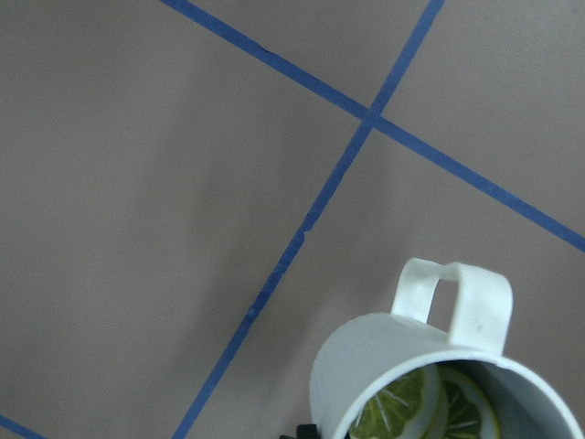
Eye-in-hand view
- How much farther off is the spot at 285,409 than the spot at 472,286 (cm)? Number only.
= 21.4
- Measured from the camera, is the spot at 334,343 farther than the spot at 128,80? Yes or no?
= No
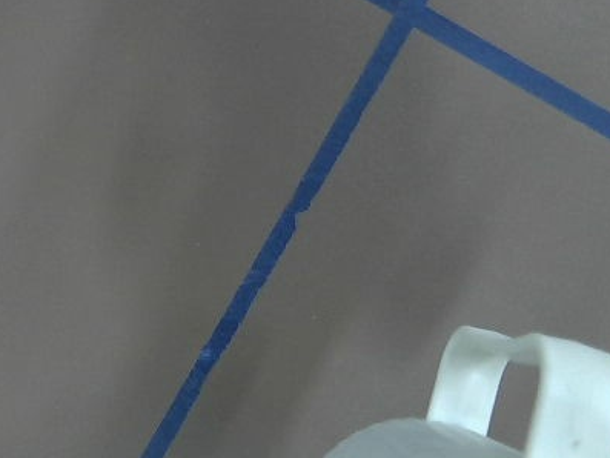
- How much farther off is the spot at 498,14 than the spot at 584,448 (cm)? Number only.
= 15.9
